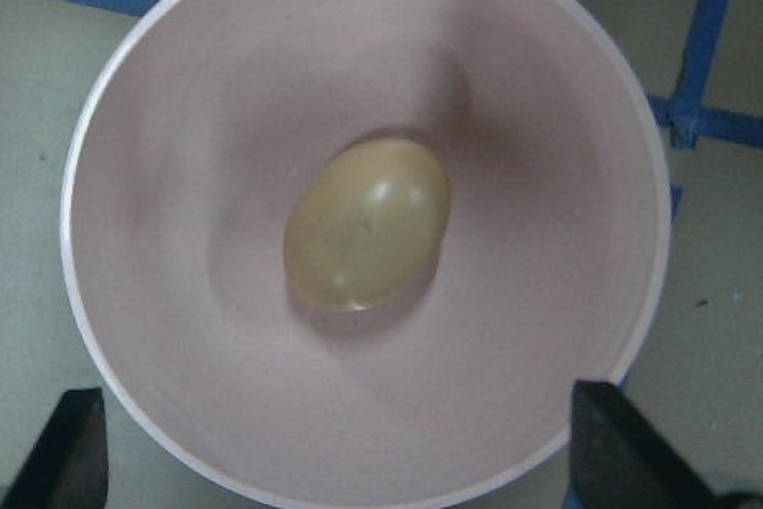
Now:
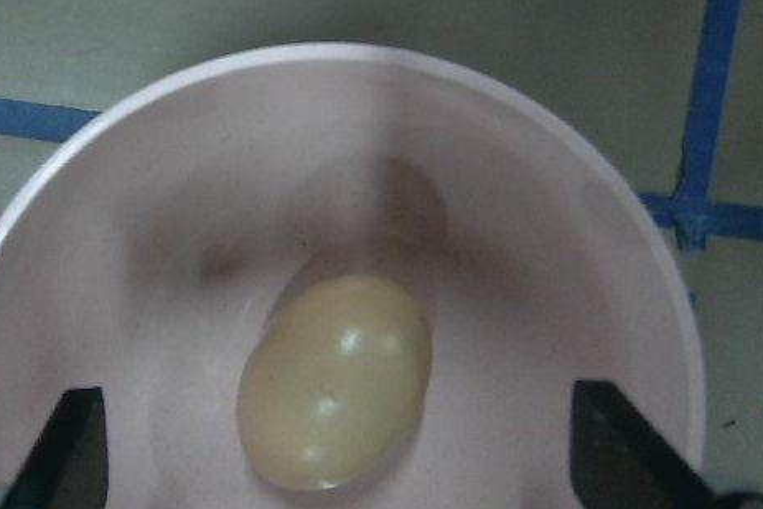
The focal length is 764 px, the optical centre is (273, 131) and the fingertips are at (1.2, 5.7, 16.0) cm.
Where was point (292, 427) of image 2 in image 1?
[327, 257]
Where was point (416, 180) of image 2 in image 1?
[449, 64]
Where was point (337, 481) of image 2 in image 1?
[362, 304]
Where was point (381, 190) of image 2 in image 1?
[417, 72]
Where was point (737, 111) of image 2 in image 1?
[735, 27]
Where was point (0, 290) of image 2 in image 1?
[100, 133]
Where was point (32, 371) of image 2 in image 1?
[120, 202]
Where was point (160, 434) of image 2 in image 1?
[216, 264]
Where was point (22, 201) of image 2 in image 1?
[119, 54]
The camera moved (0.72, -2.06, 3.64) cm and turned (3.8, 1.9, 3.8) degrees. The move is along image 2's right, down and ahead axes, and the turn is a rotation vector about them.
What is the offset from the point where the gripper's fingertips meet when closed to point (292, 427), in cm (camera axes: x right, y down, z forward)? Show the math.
Match in image 1: (327, 257)
Lens distortion: small
With the camera's turn undone = (327, 257) rotated by (-3.8, -1.9, -3.8) degrees = (312, 306)
Disparity in y = 306 − 427 = -121 px
Pixels from centre = 306 − 131 = 175 px
Depth = (focal length × move down − pixels from centre × move ahead) ÷ disparity = (764 × (-2.06) − 175 × 3.64) ÷ (-121) = (-1573.84 − 637) ÷ (-121) = -2210.84 ÷ (-121) = 18.3 cm
Right of the camera = (x − centre x) × depth ÷ focal length = (292 − 273) × 18.3 ÷ 764 = 0.5 cm
Down from the camera = (y − centre y) × depth ÷ focal length = (427 − 131) × 18.3 ÷ 764 = 7.1 cm
Offset = (right, down, depth) − fingertips = (0.5, 7.1, 18.3) − (1.2, 5.7, 16.0) = (-0.7, 1.4, 2.3) cm
Is that point where the fingertips would close? no
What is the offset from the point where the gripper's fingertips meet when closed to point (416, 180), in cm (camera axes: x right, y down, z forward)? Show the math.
Match in image 1: (449, 64)
Lens distortion: small
With the camera's turn undone = (449, 64) rotated by (-3.8, -1.9, -3.8) degrees = (419, 105)
Disparity in y = 105 − 180 = -75 px
Pixels from centre = 105 − 131 = -26 px
Depth = (focal length × move down − pixels from centre × move ahead) ÷ disparity = (764 × (-2.06) − (-26) × 3.64) ÷ (-75) = (-1573.84 − (-94.64)) ÷ (-75) = -1479.2 ÷ (-75) = 19.7 cm
Right of the camera = (x − centre x) × depth ÷ focal length = (416 − 273) × 19.7 ÷ 764 = 3.7 cm
Down from the camera = (y − centre y) × depth ÷ focal length = (180 − 131) × 19.7 ÷ 764 = 1.3 cm
Offset = (right, down, depth) − fingertips = (3.7, 1.3, 19.7) − (1.2, 5.7, 16.0) = (2.5, -4.4, 3.7) cm
Is that point where the fingertips would close? no
